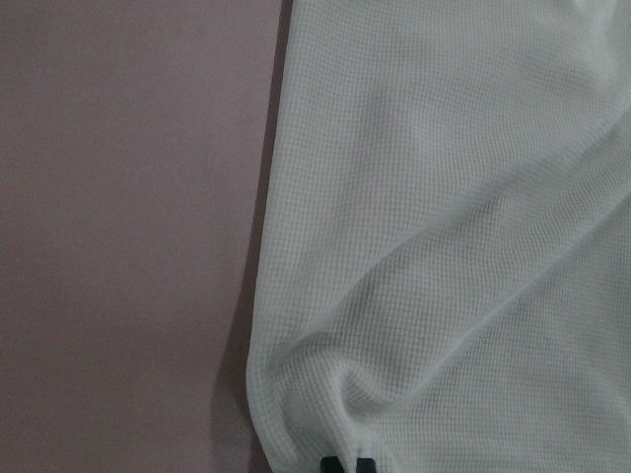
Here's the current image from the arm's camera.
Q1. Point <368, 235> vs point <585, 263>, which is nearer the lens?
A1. point <368, 235>

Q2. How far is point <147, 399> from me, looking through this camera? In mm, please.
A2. ~166 millimetres

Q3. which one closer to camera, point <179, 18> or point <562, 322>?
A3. point <179, 18>

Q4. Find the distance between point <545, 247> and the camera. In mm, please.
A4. ~226 millimetres

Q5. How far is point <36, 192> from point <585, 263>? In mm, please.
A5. ~254 millimetres

